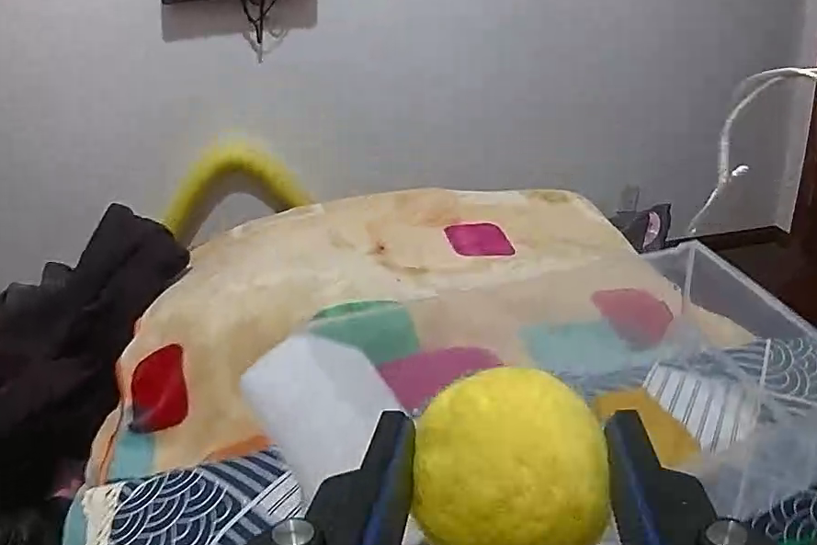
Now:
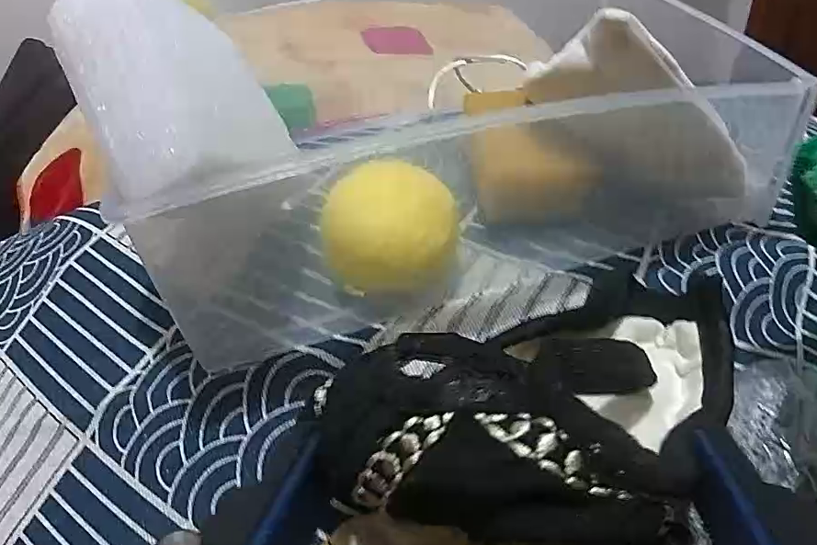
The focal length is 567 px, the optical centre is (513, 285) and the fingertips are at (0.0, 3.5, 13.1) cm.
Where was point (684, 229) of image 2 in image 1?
[760, 505]
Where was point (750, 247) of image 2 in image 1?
[813, 515]
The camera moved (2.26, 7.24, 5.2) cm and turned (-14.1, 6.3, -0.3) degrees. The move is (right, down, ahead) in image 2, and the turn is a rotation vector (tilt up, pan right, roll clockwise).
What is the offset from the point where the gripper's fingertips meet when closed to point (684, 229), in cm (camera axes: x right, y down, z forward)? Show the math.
In image 1: (760, 505)
Lens distortion: too large to triangulate
Depth ≈ 23.3 cm
Right of the camera ≈ 7.3 cm
Down from the camera ≈ -2.4 cm
Offset = (right, down, depth) − fingertips = (7.3, -2.4, 23.3) − (0.0, 3.5, 13.1) = (7.3, -5.9, 10.2) cm
If I closed now, would that point be between the fingertips? no
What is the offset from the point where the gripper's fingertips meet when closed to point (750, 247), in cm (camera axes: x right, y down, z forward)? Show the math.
In image 1: (813, 515)
Lens distortion: too large to triangulate
Depth ≈ 23.3 cm
Right of the camera ≈ 10.4 cm
Down from the camera ≈ -1.6 cm
Offset = (right, down, depth) − fingertips = (10.4, -1.6, 23.3) − (0.0, 3.5, 13.1) = (10.4, -5.1, 10.2) cm
If I closed now, would that point be between the fingertips? no
